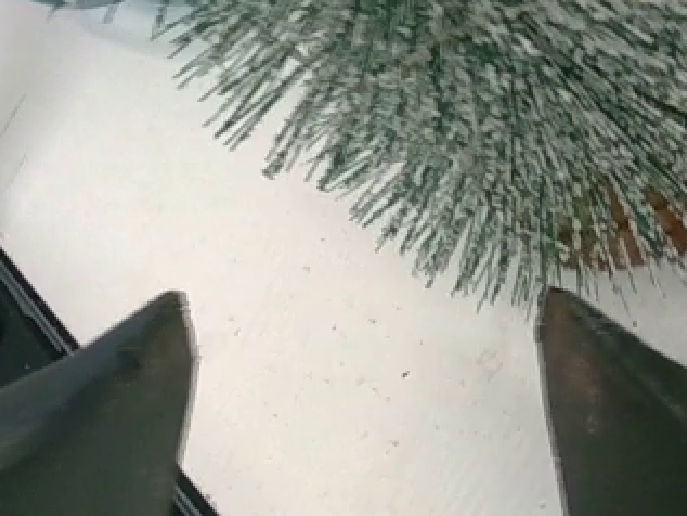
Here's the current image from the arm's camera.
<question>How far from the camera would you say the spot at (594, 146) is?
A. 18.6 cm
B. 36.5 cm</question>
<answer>A. 18.6 cm</answer>
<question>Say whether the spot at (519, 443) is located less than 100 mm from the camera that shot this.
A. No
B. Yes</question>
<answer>A. No</answer>
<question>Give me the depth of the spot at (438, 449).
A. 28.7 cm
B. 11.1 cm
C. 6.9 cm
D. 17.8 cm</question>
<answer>A. 28.7 cm</answer>
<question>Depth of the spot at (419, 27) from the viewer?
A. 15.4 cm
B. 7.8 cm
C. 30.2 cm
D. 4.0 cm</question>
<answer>A. 15.4 cm</answer>
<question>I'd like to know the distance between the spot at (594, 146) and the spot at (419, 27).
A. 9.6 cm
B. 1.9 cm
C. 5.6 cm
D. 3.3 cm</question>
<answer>C. 5.6 cm</answer>
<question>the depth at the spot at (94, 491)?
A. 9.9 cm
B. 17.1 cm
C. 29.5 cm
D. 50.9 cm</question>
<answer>A. 9.9 cm</answer>
